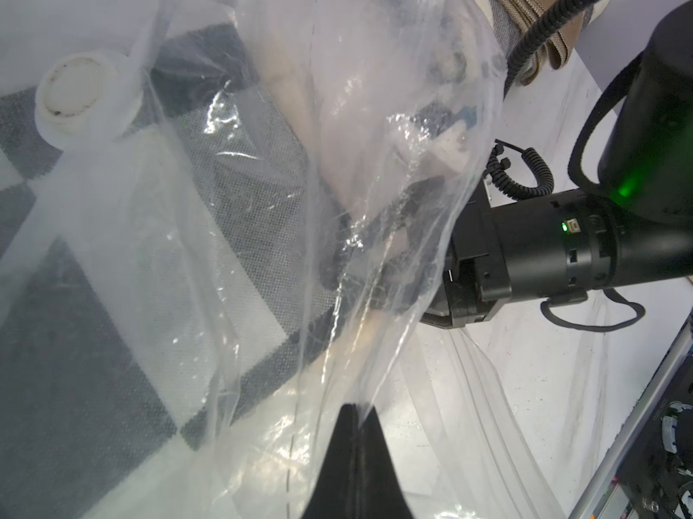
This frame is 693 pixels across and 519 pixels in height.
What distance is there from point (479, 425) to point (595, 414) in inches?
6.05

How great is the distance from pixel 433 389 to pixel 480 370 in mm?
55

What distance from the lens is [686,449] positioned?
303mm

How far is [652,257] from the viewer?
0.446 feet

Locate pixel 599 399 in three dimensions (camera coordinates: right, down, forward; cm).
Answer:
(28.9, 15.0, 31.7)

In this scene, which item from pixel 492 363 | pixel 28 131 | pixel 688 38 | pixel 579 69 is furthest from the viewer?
pixel 579 69

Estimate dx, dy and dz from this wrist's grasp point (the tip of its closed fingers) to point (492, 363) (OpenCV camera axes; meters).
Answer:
(0.144, 0.050, 0.194)

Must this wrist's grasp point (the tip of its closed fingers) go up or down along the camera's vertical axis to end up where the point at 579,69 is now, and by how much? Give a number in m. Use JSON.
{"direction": "up", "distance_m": 0.308}

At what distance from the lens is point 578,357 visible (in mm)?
318

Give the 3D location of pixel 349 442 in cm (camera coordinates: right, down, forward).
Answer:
(0.1, 4.5, 7.7)

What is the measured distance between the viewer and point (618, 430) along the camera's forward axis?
31.7 centimetres

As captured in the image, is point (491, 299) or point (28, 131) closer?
point (491, 299)

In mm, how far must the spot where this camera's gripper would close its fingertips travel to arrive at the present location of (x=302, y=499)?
177

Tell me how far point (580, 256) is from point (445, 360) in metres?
0.167

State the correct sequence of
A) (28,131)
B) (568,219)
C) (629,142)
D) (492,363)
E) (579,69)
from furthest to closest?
1. (579,69)
2. (492,363)
3. (28,131)
4. (568,219)
5. (629,142)

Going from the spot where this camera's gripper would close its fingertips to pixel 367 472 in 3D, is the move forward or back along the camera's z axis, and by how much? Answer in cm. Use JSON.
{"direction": "back", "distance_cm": 2.8}

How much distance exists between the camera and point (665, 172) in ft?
0.366

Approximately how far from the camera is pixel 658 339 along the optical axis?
13.96 inches

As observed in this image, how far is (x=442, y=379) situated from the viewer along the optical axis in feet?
0.905

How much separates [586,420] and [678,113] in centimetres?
33.4

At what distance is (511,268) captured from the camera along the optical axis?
14.9 centimetres

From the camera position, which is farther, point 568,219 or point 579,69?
point 579,69

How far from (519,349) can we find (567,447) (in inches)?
4.30

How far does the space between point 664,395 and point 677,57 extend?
1.395 feet

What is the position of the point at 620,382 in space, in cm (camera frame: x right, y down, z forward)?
(32.6, 13.7, 32.8)

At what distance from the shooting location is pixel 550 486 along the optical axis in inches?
11.22

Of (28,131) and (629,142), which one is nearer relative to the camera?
(629,142)
